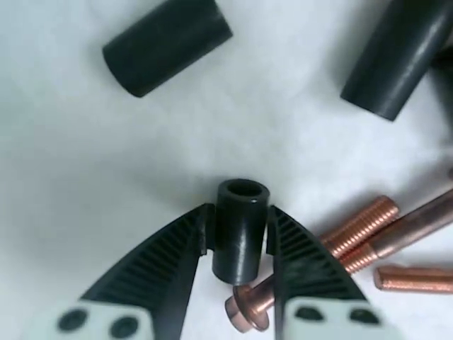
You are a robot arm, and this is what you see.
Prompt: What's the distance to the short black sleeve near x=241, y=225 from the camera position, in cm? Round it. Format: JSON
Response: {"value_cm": 10}

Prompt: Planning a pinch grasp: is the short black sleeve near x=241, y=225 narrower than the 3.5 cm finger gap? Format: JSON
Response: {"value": true}

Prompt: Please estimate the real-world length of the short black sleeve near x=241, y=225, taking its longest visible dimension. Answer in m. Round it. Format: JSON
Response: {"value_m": 0.04}

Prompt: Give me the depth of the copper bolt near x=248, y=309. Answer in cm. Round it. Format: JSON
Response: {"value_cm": 12}

